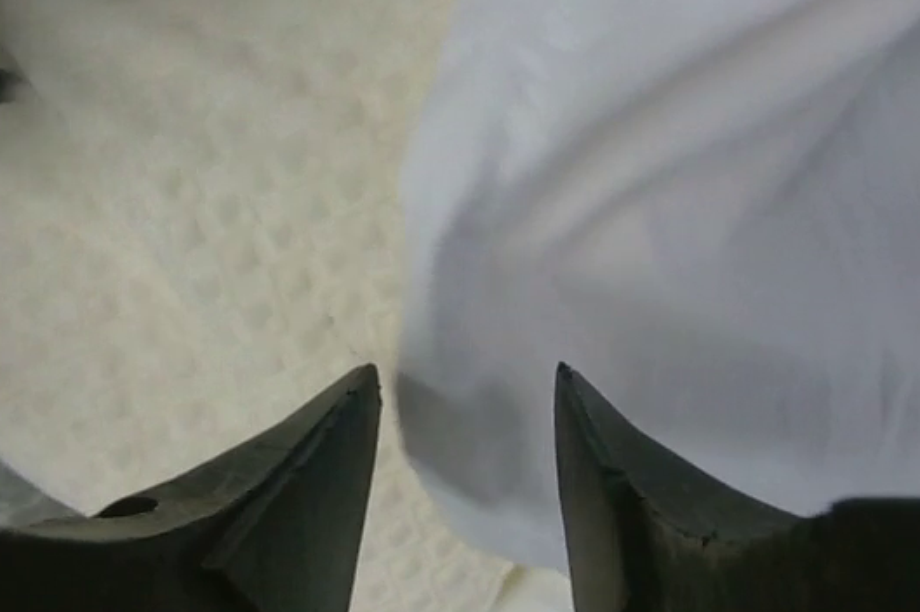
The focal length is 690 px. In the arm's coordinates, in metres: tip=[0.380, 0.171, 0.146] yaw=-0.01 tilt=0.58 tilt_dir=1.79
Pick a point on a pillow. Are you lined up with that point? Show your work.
Pillow: pixel (160, 233)
Spot straight below the gripper: (491, 325)
Error right in the picture ≈ -0.100 m
Error up in the picture ≈ 0.020 m
Picture right, in the arm's axes = (cos(yaw), sin(yaw)) = (cos(-0.01), sin(-0.01)) = (1.000, -0.010)
Picture up, in the arm's axes = (-sin(yaw), cos(yaw)) = (0.010, 1.000)
Move = error right · picture right + error up · picture up = -0.100 · (1.000, -0.010) + 0.020 · (0.010, 1.000) = (-0.100, 0.021) m
Goal = tip + move = (0.380, 0.171) + (-0.100, 0.021) = (0.280, 0.192) m
Distance to move = √((-0.100)² + 0.021²) = 0.102 m
Lined up (within 0.02 m)? 0.102 ≥ 0.02, so no
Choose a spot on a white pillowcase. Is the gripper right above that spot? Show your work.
White pillowcase: pixel (736, 145)
Spot straight below the gripper: (491, 325)
Error right in the picture ≈ 0.061 m
Error up in the picture ≈ 0.048 m
Picture right, in the arm's axes = (cos(yaw), sin(yaw)) = (cos(-0.01), sin(-0.01)) = (1.000, -0.010)
Picture up, in the arm's axes = (-sin(yaw), cos(yaw)) = (0.010, 1.000)
Move = error right · picture right + error up · picture up = 0.061 · (1.000, -0.010) + 0.048 · (0.010, 1.000) = (0.061, 0.047) m
Goal = tip + move = (0.380, 0.171) + (0.061, 0.047) = (0.441, 0.218) m
Distance to move = √(0.061² + 0.047²) = 0.077 m
Lined up (within 0.02 m)? 0.077 ≥ 0.02, so no
